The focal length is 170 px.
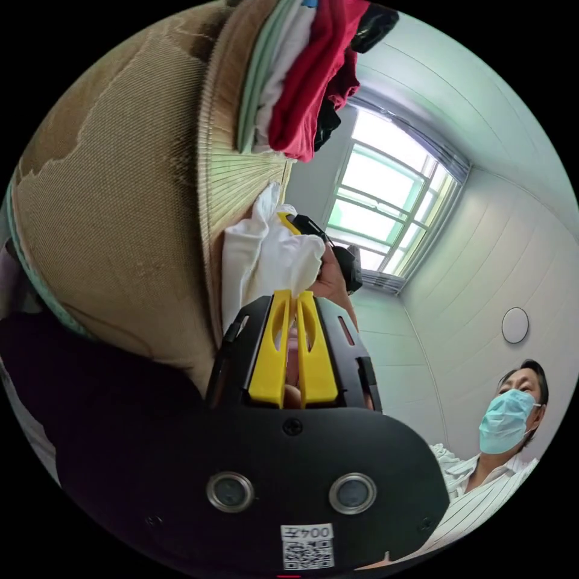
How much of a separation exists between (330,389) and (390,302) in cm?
423.8

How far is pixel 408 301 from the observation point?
11.174 feet

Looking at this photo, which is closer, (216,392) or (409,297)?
(216,392)

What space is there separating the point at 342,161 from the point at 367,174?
1.609ft

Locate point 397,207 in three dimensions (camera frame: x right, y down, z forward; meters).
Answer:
(1.997, -1.638, 2.590)

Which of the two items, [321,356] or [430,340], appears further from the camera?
[430,340]

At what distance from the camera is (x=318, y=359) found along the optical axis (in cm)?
7.5

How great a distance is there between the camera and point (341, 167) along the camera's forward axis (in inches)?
88.46

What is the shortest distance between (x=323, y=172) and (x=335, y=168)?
20.4cm

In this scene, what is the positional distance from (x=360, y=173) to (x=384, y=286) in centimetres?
259.6

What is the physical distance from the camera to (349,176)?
93.73 inches

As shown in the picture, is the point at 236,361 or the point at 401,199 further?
the point at 401,199

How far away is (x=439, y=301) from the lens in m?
2.397

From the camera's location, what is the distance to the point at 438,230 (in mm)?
2487

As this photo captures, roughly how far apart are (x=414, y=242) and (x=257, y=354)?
412.8cm

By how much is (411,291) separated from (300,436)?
4.318 metres

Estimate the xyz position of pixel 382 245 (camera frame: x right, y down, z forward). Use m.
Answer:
(1.989, -1.053, 3.299)

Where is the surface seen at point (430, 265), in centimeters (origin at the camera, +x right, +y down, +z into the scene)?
(288.6, -60.4, 277.9)

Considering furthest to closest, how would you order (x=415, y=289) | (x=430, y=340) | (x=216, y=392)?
(x=415, y=289), (x=430, y=340), (x=216, y=392)

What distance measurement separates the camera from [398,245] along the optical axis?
312.4 centimetres

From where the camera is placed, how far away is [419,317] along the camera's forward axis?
290.3 cm

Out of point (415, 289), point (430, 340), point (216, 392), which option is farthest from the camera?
point (415, 289)

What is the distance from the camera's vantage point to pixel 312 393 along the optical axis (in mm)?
62
